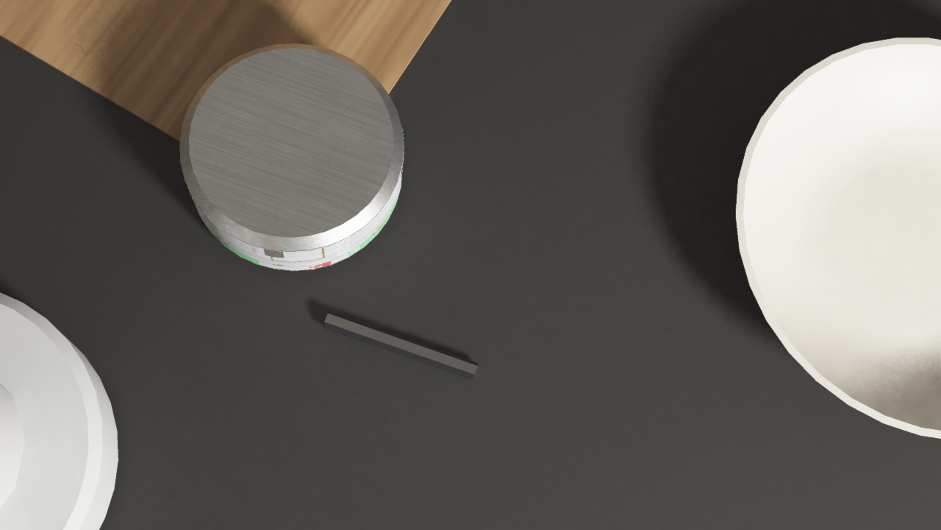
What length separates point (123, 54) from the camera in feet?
1.614

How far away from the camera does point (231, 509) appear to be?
1.464ft

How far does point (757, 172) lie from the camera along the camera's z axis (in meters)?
0.477

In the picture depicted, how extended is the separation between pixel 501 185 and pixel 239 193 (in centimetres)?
11.1

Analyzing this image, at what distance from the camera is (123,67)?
0.491 metres

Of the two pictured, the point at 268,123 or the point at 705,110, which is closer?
the point at 268,123

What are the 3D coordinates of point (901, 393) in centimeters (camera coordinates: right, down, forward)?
(16.9, 5.0, 46.6)

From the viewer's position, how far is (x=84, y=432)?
41.5 cm

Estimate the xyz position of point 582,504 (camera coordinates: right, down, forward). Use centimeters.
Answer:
(4.3, 9.2, 45.8)

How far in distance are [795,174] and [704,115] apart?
4.6 centimetres

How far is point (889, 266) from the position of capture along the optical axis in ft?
1.614

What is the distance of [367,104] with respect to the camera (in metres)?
0.457

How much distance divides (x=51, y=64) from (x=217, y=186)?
0.344 ft

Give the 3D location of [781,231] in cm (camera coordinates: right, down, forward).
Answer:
(12.7, -1.4, 48.6)

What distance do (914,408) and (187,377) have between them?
0.281 m

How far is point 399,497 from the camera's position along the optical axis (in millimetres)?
453

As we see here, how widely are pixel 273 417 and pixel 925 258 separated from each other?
0.275 m

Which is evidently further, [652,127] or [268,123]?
[652,127]

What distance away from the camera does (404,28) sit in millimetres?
506

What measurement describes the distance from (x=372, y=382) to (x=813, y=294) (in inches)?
7.16

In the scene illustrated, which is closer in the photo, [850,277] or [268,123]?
[268,123]
